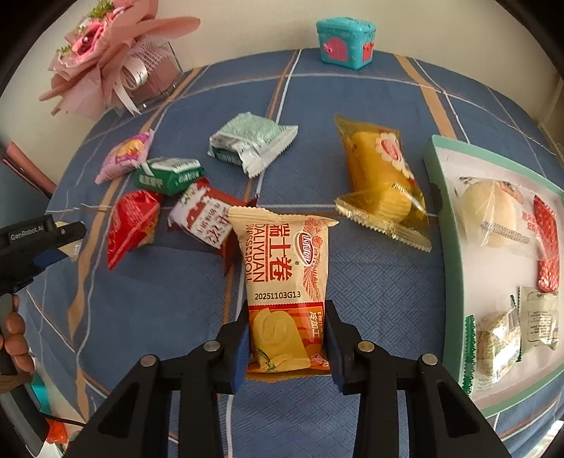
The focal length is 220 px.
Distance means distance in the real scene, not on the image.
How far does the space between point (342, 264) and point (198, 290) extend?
0.110m

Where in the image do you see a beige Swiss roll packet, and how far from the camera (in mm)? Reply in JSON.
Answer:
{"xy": [286, 278], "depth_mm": 100}

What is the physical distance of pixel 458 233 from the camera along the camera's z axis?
0.365 ft

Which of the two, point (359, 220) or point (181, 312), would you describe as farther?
point (181, 312)

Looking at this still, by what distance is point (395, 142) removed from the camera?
12.3 cm

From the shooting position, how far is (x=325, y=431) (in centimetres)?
10.7

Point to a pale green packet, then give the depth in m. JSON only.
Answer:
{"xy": [252, 143], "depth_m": 0.168}

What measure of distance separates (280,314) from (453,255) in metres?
0.124

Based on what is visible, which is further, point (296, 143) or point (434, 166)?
point (296, 143)

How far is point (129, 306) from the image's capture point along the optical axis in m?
0.162

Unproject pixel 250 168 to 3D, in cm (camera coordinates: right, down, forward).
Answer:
(-3.0, -6.7, 17.4)

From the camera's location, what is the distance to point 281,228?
0.369ft

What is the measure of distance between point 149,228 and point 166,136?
0.171 m

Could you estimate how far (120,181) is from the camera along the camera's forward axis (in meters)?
0.232

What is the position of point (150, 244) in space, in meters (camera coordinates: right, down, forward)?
(-0.131, -0.003, 0.181)

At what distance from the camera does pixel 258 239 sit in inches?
4.30

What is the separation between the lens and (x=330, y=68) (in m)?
0.246

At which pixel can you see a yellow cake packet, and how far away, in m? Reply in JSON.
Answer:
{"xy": [382, 176], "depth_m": 0.119}

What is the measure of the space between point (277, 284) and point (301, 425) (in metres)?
0.106

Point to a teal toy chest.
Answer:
[345,42]

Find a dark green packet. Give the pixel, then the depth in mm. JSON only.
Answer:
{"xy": [169, 174], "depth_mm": 160}

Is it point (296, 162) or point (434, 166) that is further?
point (296, 162)

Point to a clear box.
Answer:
(162,73)
